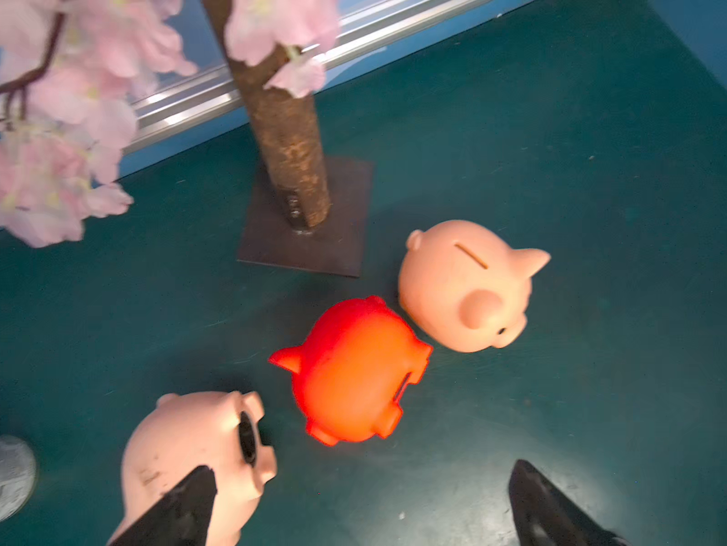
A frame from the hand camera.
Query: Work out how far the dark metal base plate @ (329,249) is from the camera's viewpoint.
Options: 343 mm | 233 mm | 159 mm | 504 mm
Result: 343 mm
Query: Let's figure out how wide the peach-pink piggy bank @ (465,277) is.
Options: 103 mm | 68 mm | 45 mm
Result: 103 mm
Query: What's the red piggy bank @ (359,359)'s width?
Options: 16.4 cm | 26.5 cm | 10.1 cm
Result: 10.1 cm
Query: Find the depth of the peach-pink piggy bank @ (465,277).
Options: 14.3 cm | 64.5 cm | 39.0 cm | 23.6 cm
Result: 23.6 cm
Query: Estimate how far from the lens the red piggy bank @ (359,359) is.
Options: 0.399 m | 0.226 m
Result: 0.226 m
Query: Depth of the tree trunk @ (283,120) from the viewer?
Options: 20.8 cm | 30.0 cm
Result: 20.8 cm
